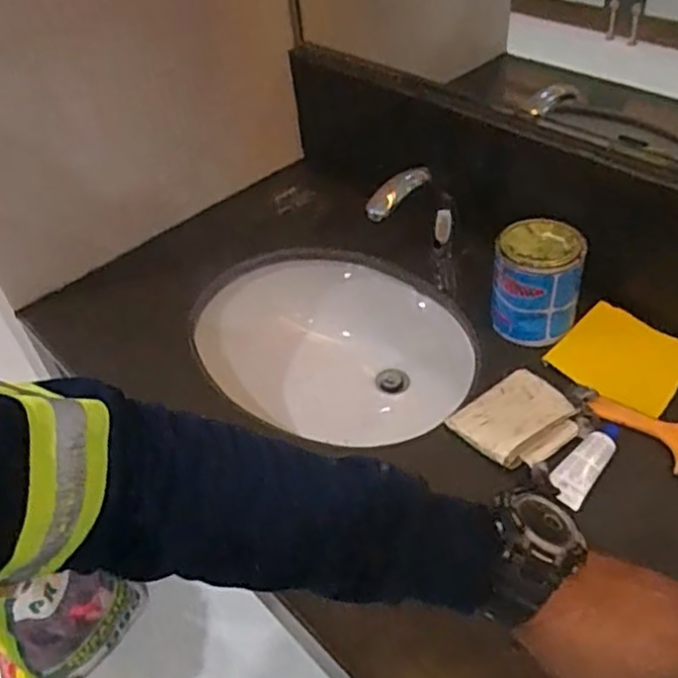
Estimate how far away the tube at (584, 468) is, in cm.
74.8
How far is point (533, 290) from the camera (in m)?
0.834
